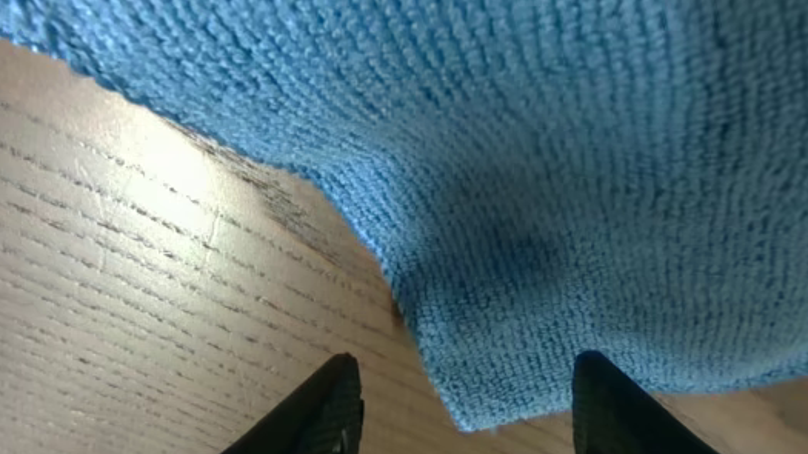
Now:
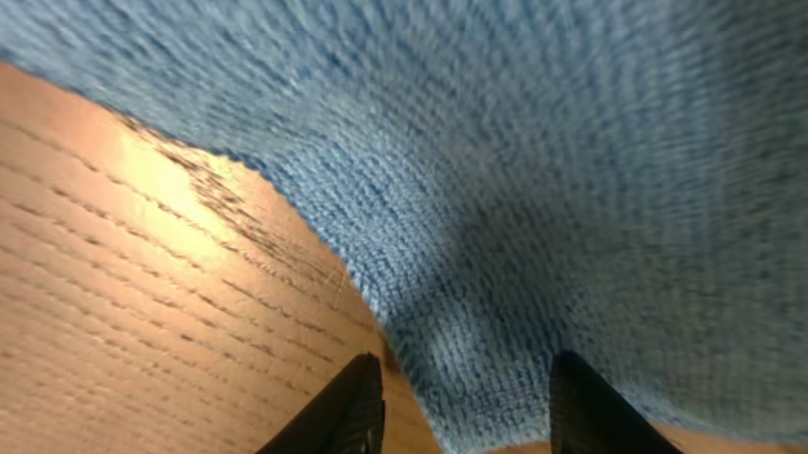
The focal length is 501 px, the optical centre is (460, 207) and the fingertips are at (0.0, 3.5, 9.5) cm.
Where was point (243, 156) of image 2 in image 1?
[302, 168]
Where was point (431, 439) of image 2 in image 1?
[445, 413]
